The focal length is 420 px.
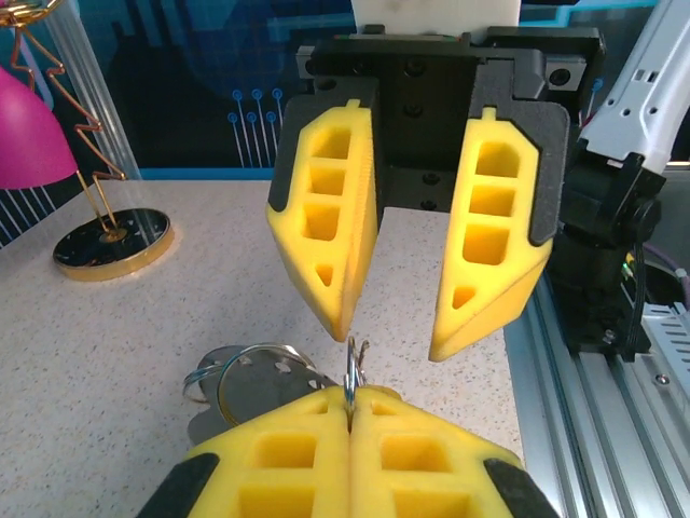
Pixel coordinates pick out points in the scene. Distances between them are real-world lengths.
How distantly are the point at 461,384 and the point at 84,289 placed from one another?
46.2cm

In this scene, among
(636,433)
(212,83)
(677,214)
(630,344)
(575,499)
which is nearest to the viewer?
(575,499)

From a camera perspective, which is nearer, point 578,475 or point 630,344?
point 578,475

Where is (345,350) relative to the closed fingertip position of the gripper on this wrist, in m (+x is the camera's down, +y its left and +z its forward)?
(0.055, 0.001, 0.317)

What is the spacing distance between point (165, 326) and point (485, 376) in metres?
0.334

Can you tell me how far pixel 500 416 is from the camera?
339 mm

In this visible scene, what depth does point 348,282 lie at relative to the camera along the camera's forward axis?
11.4cm

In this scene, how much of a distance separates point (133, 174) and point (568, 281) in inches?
31.61

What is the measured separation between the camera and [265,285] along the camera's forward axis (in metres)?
0.501

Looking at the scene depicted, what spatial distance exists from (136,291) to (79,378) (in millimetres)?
128

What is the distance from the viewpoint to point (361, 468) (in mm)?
61

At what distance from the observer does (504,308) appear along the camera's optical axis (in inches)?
4.22

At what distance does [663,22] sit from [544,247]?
0.345 m

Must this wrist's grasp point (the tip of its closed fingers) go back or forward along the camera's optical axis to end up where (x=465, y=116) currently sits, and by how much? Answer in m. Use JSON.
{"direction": "forward", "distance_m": 0.045}

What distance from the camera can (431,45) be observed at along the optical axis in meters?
0.128

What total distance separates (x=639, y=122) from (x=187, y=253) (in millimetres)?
521

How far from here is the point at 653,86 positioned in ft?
1.062

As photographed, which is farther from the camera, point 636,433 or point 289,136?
point 636,433

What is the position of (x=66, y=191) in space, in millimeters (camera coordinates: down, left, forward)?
(-118, 492, 734)

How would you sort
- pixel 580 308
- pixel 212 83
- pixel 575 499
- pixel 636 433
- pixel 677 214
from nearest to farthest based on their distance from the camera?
pixel 575 499
pixel 636 433
pixel 580 308
pixel 677 214
pixel 212 83

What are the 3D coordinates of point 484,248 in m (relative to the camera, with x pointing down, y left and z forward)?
(-0.003, -0.037, 0.111)

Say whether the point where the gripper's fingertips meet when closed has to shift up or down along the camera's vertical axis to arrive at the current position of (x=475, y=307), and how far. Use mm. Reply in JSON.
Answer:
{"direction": "up", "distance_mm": 23}

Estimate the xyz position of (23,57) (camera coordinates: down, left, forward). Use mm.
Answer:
(-309, 496, 641)

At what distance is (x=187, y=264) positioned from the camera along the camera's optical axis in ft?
1.798

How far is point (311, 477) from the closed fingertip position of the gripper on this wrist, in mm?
34

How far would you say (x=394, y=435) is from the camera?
2.79 inches

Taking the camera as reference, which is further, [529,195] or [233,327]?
[233,327]
